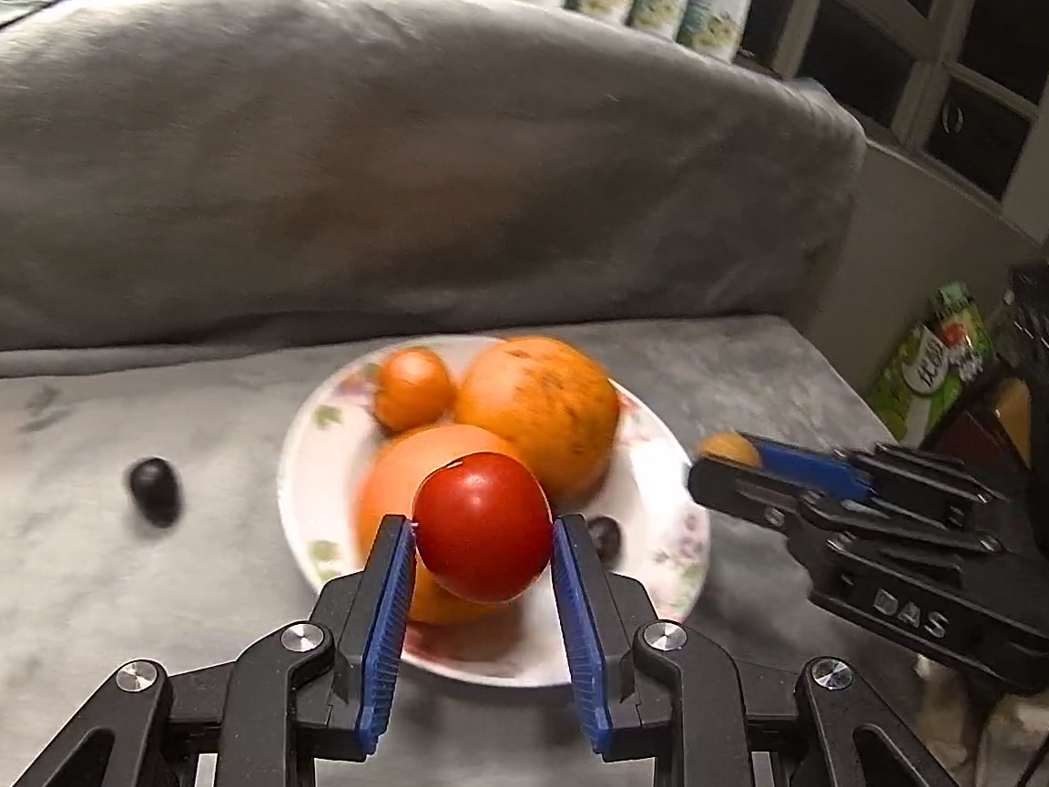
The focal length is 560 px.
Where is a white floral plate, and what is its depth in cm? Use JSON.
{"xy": [330, 444], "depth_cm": 23.0}
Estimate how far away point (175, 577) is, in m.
0.191
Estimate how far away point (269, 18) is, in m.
0.191
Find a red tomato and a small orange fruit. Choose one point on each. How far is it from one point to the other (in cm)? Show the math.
Red tomato: pixel (482, 515), depth ≈ 10.8 cm
Small orange fruit: pixel (415, 387), depth ≈ 23.4 cm
Gap across the image ≈ 3.8 cm
Depth gap = 23.4 - 10.8 = 12.6 cm
Straight-line distance = √(gap across the image² + depth gap²) = √(3.8² + 12.6²) = 13.2 cm
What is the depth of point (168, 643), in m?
0.170
